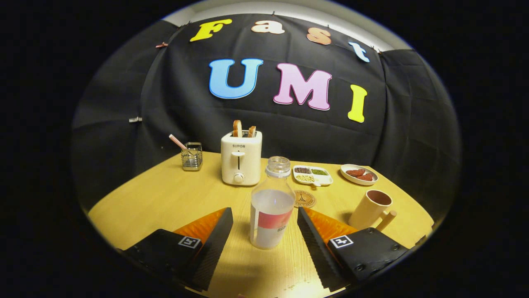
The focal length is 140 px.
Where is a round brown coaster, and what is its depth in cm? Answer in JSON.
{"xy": [306, 200], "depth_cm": 35.5}
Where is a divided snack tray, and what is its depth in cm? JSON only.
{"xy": [322, 179], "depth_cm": 48.7}
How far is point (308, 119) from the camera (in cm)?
74.8
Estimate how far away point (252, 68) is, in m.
0.62
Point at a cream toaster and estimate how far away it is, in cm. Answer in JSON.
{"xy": [239, 148], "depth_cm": 36.1}
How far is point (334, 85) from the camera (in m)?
0.70
